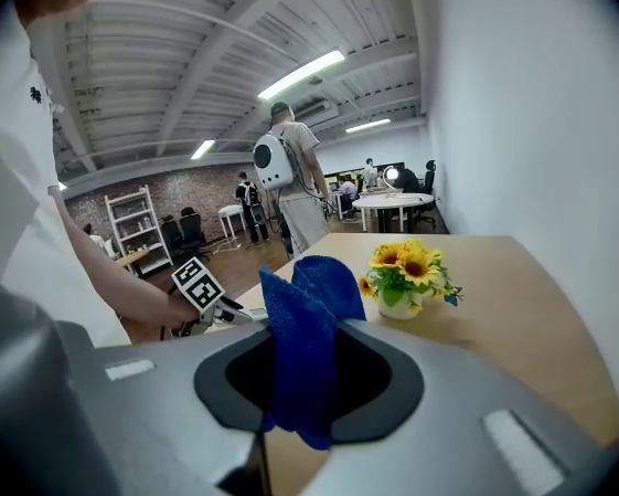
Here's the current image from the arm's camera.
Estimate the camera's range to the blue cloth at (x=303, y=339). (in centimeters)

8.3 cm.

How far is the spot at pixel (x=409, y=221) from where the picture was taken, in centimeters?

184.3 cm.

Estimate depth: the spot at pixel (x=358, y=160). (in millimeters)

4825 mm.

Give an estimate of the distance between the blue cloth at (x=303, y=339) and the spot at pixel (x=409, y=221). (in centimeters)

218.7 cm.

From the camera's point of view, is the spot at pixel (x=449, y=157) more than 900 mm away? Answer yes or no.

Yes.

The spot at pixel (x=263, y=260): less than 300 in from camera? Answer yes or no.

Yes.

